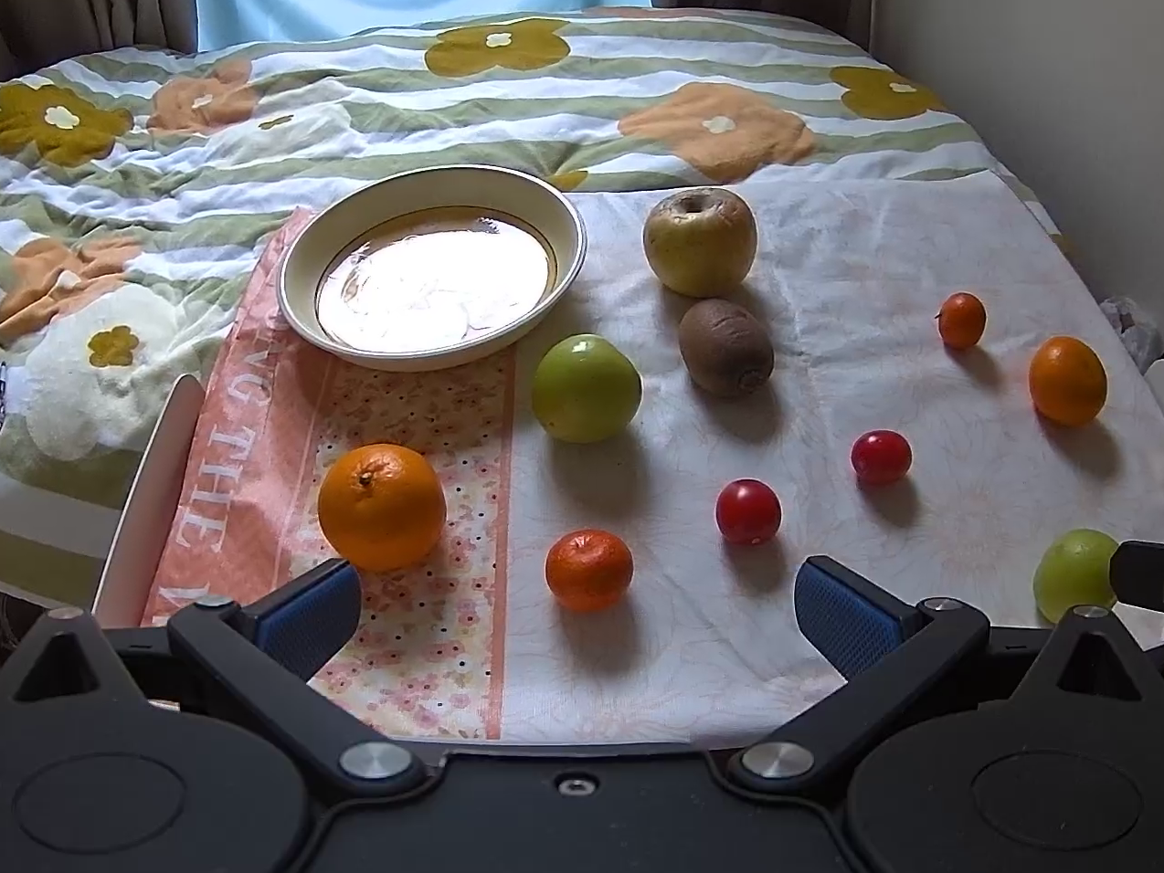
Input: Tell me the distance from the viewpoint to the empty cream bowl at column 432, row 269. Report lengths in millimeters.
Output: Roughly 453mm.
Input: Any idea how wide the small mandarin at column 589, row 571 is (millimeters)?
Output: About 39mm.
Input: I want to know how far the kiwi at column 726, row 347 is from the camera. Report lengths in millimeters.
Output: 368mm.
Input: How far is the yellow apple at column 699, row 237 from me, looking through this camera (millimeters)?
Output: Roughly 400mm from the viewpoint.
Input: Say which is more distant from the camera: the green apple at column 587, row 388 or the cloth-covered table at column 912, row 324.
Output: The cloth-covered table is more distant.
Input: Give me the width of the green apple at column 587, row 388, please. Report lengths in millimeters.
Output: My estimate is 57mm.
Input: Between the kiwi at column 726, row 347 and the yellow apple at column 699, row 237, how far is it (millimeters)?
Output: Looks like 77mm.
